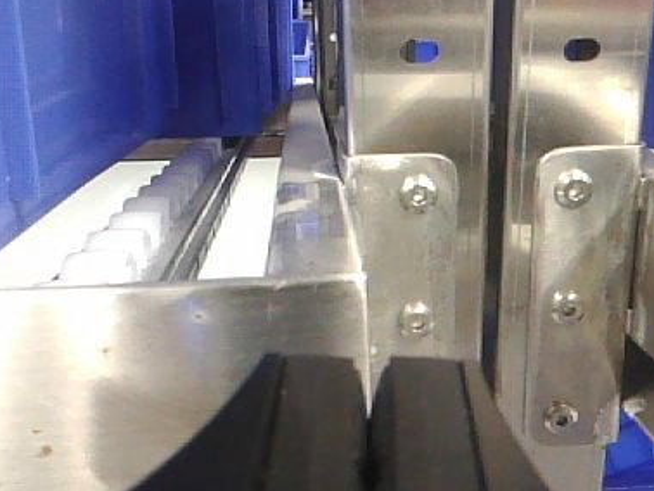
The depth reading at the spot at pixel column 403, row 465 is 8.8 cm.
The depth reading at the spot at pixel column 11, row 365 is 17.6 cm.
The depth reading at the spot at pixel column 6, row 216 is 28.9 cm.
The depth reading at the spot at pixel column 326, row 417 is 9.9 cm.
